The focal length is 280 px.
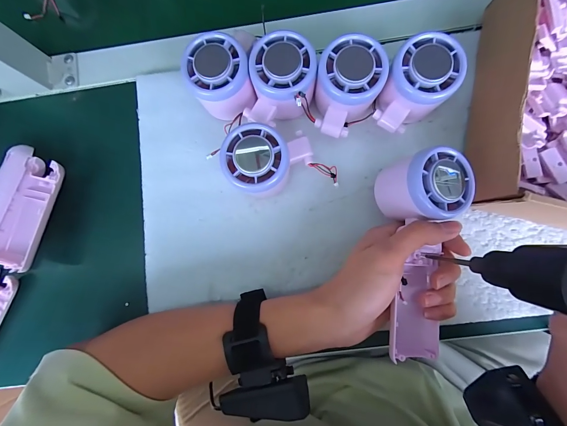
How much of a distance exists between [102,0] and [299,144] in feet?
1.90

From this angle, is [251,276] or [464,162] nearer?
[464,162]

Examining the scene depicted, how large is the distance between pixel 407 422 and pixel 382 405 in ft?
0.10

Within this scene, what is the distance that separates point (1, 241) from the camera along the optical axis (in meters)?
0.27

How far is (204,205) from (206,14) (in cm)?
67.2

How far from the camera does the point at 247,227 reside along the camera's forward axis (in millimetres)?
273

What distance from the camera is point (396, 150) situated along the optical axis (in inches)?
10.57

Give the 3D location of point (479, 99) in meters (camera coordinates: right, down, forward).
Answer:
(0.179, -0.103, 0.258)

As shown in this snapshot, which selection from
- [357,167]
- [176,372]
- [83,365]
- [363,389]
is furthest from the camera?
[363,389]

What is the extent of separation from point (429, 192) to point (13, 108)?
0.43 meters

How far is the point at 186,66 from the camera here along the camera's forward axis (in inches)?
9.18

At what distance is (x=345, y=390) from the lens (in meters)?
0.35

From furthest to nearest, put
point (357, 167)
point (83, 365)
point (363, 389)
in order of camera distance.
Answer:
1. point (363, 389)
2. point (357, 167)
3. point (83, 365)

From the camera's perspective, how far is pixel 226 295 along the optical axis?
0.888ft

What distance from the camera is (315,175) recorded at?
0.886 feet

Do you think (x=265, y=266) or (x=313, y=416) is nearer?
(x=265, y=266)

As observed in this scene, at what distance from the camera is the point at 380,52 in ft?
0.74

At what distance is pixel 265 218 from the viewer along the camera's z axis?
27.2 centimetres

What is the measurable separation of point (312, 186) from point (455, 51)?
15.5cm

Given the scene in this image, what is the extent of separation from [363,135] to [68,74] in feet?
1.04

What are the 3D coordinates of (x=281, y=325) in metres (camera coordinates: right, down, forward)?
(-0.002, 0.086, 0.216)

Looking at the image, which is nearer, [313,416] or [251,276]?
[251,276]

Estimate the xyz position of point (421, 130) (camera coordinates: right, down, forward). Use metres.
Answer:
(0.132, -0.079, 0.270)
